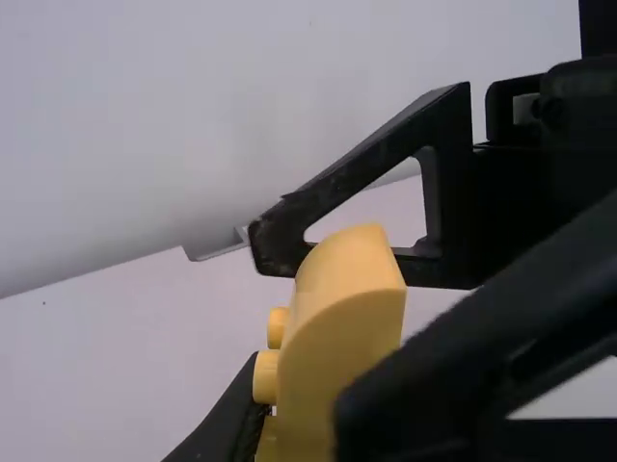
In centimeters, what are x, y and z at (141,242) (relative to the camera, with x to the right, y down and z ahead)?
(-18.2, 0.8, 38.8)

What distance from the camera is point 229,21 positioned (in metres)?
0.309

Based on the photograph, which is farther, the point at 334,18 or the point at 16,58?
the point at 334,18

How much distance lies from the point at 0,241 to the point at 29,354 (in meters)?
0.104

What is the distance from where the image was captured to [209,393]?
0.276 meters

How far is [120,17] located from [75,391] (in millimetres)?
272

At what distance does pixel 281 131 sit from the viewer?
1.305ft

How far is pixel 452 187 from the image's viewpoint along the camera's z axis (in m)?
0.112

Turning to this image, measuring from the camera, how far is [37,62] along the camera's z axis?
261 millimetres

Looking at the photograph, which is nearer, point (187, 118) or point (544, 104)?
point (544, 104)

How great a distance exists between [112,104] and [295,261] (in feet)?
0.917

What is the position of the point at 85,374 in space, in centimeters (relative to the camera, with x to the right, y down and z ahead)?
(-17.2, 10.5, 27.7)

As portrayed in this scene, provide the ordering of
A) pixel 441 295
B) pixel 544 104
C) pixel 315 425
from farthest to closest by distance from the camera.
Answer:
pixel 441 295
pixel 544 104
pixel 315 425

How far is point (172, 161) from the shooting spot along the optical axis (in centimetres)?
35.5

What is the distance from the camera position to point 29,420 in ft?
0.821

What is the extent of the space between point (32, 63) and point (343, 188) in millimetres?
282

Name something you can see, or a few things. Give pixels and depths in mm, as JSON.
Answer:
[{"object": "yellow block", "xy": [343, 338], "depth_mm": 62}]

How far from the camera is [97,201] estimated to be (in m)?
0.340
